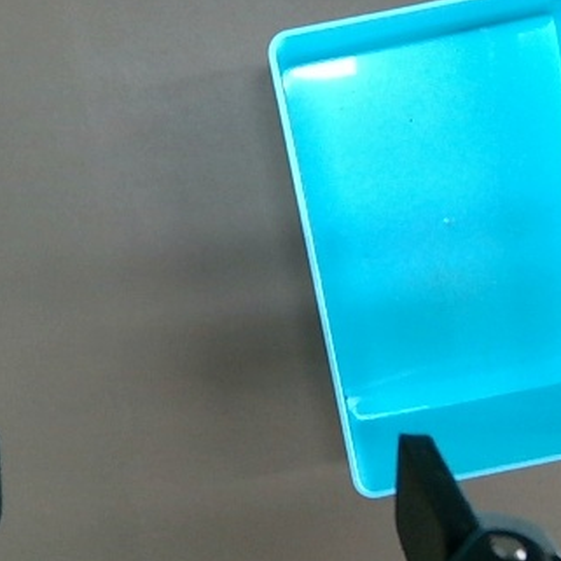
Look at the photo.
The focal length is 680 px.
From the wrist cam's viewpoint, getting the tool on the blue box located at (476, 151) means going up.
With respect to the fingers, the blue box is located on the right.
The forward distance from the fingertips along the gripper's axis to the blue box is 38cm.
